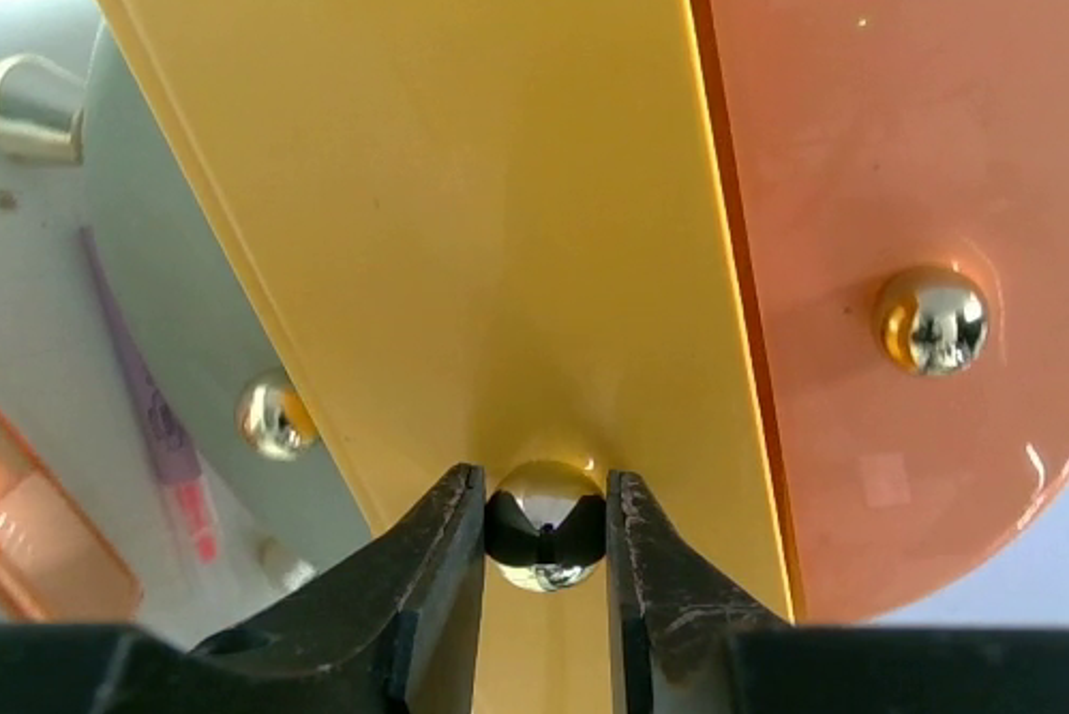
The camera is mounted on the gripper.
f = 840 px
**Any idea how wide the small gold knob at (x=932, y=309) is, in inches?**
0.8 inches

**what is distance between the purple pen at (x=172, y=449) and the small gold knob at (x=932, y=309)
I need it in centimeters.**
20.5 centimeters

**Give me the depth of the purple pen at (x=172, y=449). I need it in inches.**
9.5 inches

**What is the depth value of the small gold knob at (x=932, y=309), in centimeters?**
16.6 centimeters

